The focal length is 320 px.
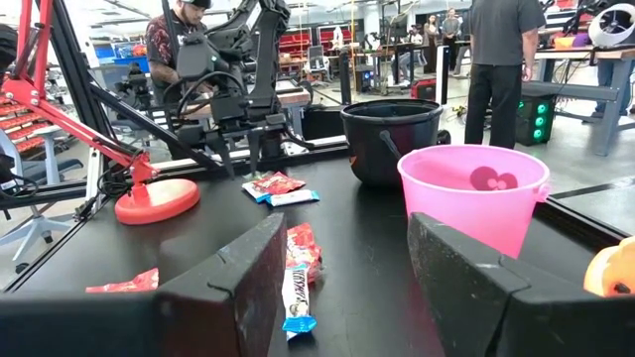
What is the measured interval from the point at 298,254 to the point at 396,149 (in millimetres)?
226

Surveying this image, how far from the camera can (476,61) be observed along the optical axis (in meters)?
2.206

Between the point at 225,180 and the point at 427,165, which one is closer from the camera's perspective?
the point at 427,165

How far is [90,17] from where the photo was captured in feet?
12.862

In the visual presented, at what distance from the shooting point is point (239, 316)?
0.208 feet

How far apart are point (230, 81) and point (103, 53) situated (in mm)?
4463

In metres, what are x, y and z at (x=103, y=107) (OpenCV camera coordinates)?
(-0.453, -0.147, 0.682)

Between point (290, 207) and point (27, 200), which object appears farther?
point (27, 200)

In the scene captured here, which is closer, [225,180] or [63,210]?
[225,180]

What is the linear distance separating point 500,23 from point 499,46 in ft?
0.442

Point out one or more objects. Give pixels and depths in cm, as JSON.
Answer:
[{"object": "pink bucket", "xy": [474, 193], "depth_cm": 28.2}]

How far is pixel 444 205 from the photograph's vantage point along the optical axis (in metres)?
0.305

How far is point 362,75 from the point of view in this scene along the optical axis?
4.824 meters

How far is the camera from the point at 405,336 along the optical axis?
288mm

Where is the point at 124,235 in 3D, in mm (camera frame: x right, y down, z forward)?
(-310, 95, 518)

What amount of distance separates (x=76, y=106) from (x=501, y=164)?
30.20 inches

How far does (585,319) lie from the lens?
0.046 metres

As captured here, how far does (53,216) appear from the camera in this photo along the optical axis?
2367 mm
